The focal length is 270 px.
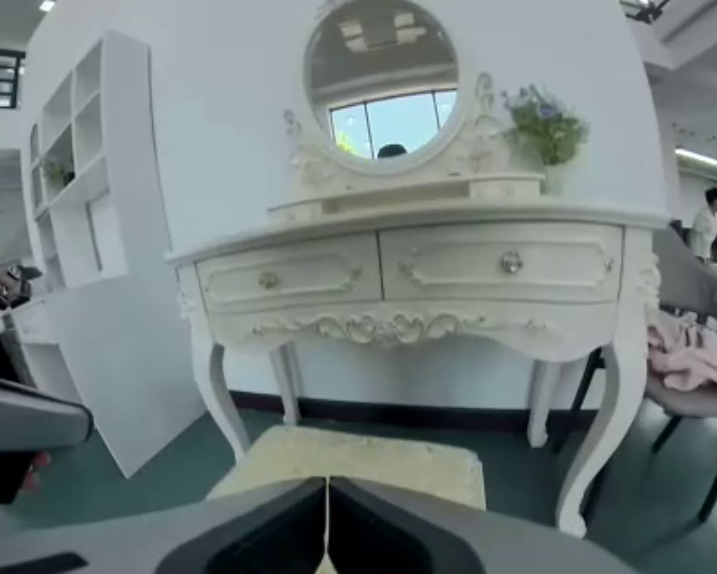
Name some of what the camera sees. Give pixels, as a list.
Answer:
- stool (367, 457)

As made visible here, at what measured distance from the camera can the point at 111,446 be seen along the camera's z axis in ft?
2.54

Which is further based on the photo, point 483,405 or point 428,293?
point 483,405

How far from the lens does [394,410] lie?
1.05m

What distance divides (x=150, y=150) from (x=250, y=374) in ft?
3.94

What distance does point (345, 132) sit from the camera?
85.1 centimetres

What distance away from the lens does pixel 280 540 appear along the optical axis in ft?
0.19

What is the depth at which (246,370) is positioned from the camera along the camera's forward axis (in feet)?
4.00

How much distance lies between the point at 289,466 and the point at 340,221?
15.28 inches

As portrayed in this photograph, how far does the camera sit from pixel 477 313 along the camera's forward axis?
437 mm

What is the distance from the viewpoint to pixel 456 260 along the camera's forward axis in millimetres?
435

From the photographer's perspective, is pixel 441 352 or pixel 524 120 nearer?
pixel 524 120

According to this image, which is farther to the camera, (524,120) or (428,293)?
(524,120)

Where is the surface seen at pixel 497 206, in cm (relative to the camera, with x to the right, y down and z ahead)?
(19.9, -11.9, 38.2)

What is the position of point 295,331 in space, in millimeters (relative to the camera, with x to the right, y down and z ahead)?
(-123, 85, 519)

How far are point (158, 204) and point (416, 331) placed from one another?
4.302 feet

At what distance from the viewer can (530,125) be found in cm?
64.2

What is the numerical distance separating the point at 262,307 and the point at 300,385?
0.76 meters
